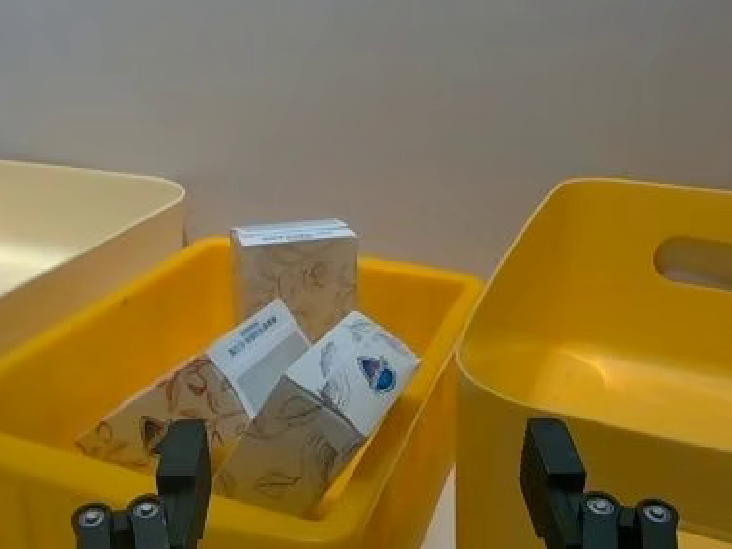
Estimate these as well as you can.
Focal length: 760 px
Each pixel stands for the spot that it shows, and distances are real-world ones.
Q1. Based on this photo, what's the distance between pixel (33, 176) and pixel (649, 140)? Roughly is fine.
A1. 0.46 m

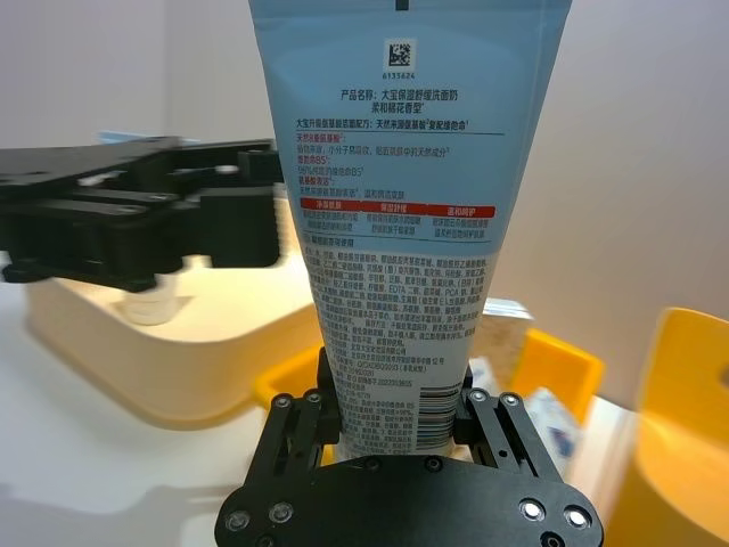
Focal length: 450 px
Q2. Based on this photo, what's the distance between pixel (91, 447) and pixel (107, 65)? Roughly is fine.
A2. 0.60 m

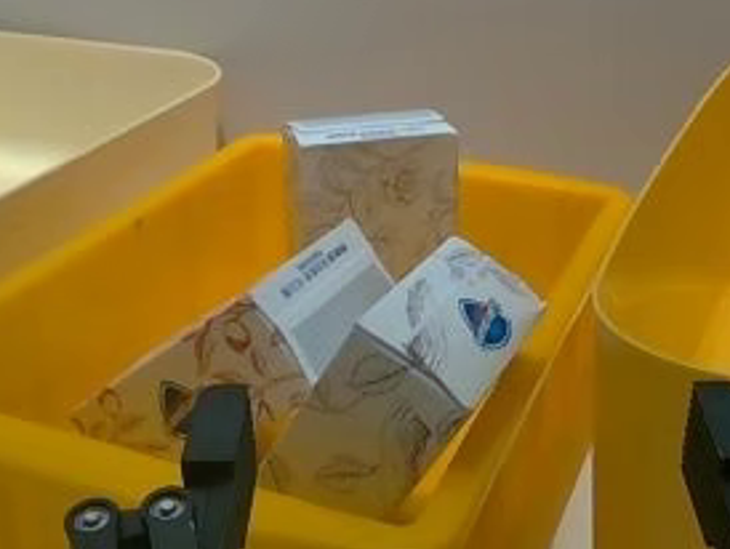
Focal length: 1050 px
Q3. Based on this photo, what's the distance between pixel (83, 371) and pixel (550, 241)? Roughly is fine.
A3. 0.19 m

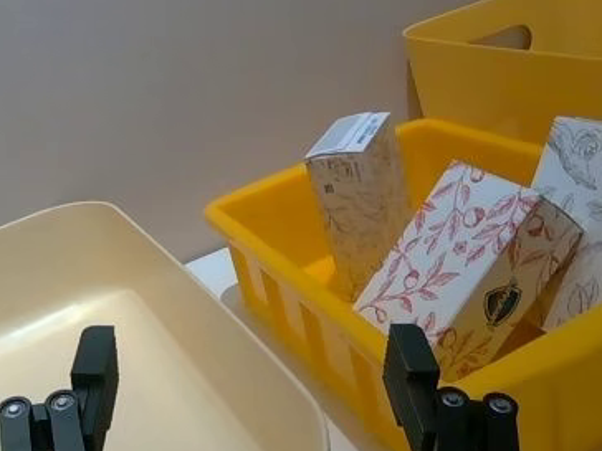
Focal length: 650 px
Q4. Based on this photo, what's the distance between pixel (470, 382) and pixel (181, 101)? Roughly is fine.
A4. 0.32 m

